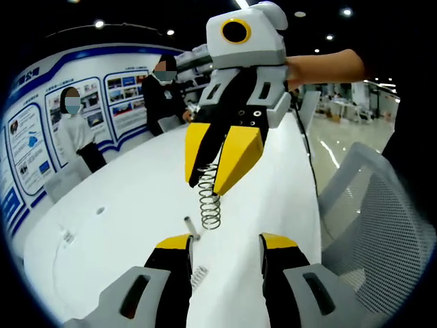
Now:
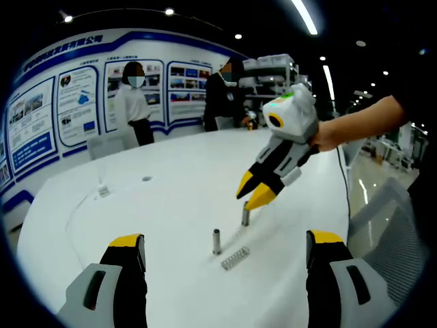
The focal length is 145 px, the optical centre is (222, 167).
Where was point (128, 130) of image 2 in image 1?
[78, 161]
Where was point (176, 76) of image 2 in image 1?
[114, 88]
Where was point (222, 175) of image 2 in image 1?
[169, 184]
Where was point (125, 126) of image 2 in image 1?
[75, 157]
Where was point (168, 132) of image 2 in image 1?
[119, 148]
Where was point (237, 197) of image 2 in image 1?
moved
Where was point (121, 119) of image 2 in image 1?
[69, 151]
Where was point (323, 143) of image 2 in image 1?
moved
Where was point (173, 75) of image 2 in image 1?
[111, 88]
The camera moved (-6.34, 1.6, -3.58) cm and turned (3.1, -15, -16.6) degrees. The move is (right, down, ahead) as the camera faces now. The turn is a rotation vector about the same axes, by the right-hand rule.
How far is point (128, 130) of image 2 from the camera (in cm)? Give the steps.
In image 1: (78, 161)
Lens distortion: too large to triangulate
Depth by eye ≈ 94.7 cm
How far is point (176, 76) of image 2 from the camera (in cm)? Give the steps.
In image 1: (114, 88)
Lens distortion: too large to triangulate
Depth by eye ≈ 196.2 cm
